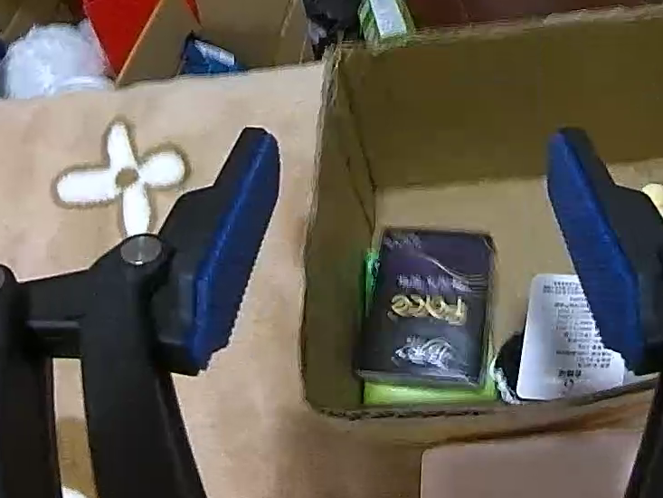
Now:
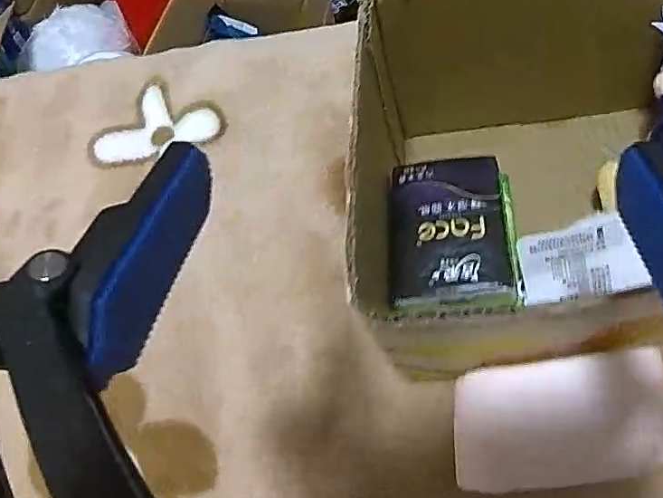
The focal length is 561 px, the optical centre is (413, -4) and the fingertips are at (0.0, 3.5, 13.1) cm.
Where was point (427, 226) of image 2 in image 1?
[401, 298]
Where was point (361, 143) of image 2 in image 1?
[321, 208]
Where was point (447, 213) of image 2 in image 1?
[424, 287]
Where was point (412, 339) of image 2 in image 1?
[374, 429]
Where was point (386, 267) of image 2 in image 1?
[352, 336]
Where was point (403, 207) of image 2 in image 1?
[380, 272]
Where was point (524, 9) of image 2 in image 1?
[504, 69]
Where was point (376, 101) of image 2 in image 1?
[340, 161]
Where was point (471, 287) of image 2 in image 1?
[437, 373]
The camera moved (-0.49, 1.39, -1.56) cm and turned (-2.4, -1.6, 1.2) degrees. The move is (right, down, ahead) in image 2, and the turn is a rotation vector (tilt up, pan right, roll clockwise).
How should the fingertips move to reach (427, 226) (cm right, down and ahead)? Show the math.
Same point in image 1: (401, 298)
Lens distortion: too large to triangulate
Depth by eye ~ 20.7 cm
Right of the camera ~ 0.5 cm
Down from the camera ~ 9.0 cm
Offset = (right, down, depth) - fingertips = (0.5, 9.0, 20.7) - (0.0, 3.5, 13.1) = (0.5, 5.5, 7.6) cm
Between the fingers? no
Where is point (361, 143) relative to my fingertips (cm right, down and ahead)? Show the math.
Same point in image 1: (321, 208)
Lens distortion: too large to triangulate
Depth by eye ~ 18.8 cm
Right of the camera ~ -1.8 cm
Down from the camera ~ 5.1 cm
Offset = (right, down, depth) - fingertips = (-1.8, 5.1, 18.8) - (0.0, 3.5, 13.1) = (-1.8, 1.6, 5.7) cm
Between the fingers? no
